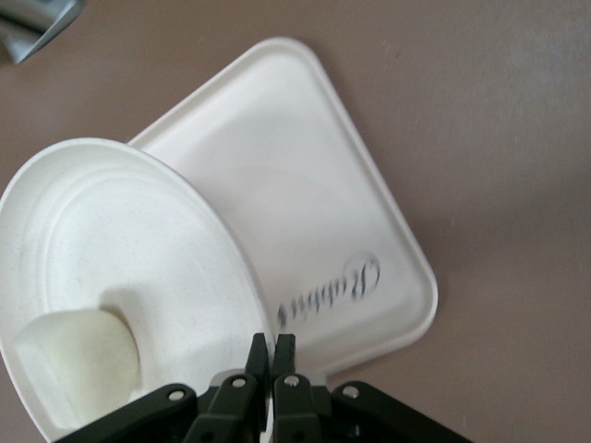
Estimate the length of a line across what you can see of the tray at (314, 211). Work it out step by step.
True span: about 22.9 cm
Edge pixels: (208, 81), (406, 345)
Apparent span = sqrt((406 - 208)^2 + (345 - 81)^2) = 330 px
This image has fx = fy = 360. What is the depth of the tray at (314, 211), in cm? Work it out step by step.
Depth = focal length * true span / apparent span = 360 * 22.9 / 330 = 25.0 cm
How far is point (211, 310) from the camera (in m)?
0.172
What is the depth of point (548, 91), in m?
0.202
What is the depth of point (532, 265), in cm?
21.4
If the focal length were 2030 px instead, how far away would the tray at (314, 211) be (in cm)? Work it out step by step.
Depth = focal length * true span / apparent span = 2030 * 22.9 / 330 = 140.9 cm
